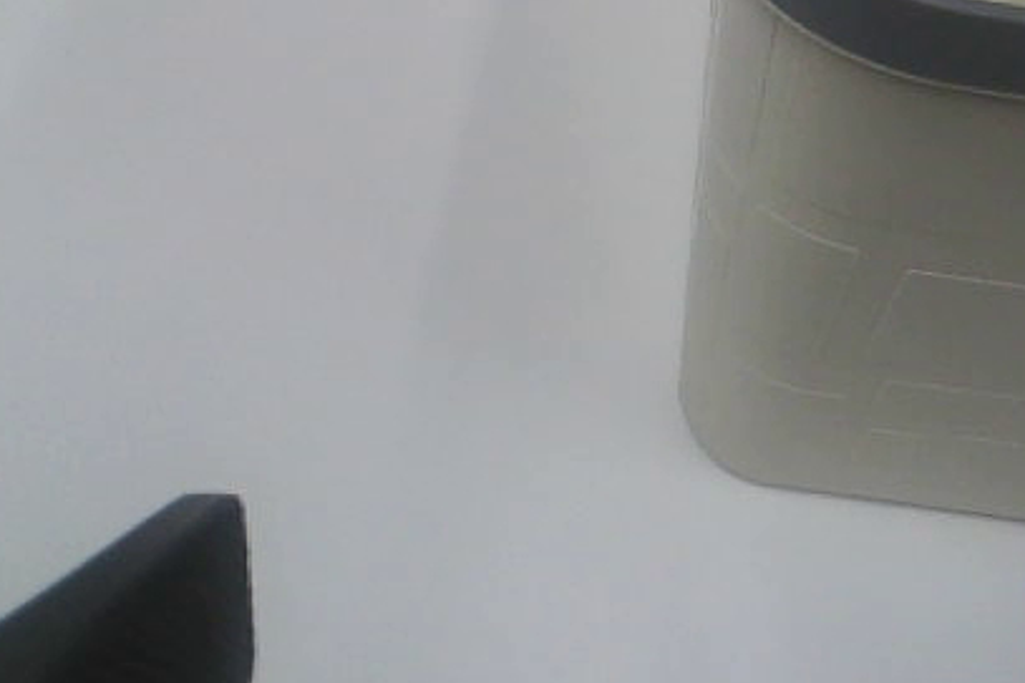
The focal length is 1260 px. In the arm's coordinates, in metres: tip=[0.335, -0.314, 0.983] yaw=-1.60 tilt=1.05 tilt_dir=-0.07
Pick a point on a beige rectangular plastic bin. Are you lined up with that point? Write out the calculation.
Beige rectangular plastic bin: pixel (978, 351)
Going straight down, the gripper lands: below the picture
Error right in the picture ≈ 0.096 m
Error up in the picture ≈ 0.129 m
Picture right, in the arm's axes = (cos(yaw), sin(yaw)) = (cos(-1.60), sin(-1.60)) = (-0.029, -1.000)
Picture up, in the arm's axes = (-sin(yaw), cos(yaw)) = (1.000, -0.029)
Move = error right × picture right + error up × picture up = 0.096 × (-0.029, -1.000) + 0.129 × (1.000, -0.029) = (0.126, -0.100) m
New position = tip + move = (0.335, -0.314) + (0.126, -0.100) = (0.461, -0.414) m
Length of the move = √(0.126² + (-0.100)²) = 0.161 m
Lined up (within 0.02 m)? 0.161 ≥ 0.02, so no
